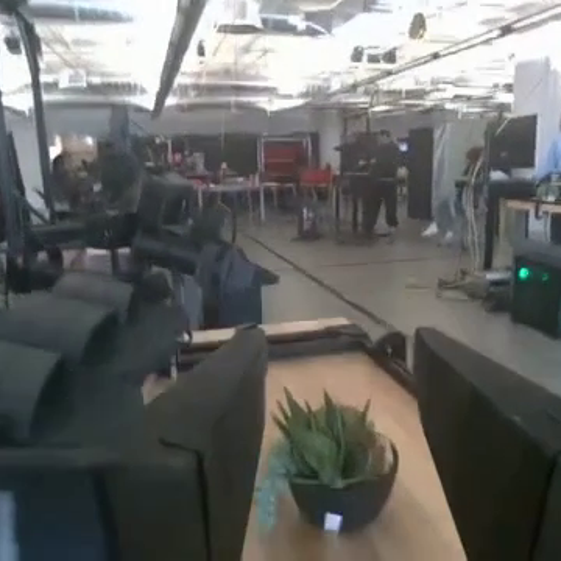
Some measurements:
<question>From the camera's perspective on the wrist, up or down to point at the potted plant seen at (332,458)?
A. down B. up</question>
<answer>A. down</answer>
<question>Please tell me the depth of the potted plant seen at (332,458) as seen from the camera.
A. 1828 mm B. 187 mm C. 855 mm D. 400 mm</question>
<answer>D. 400 mm</answer>
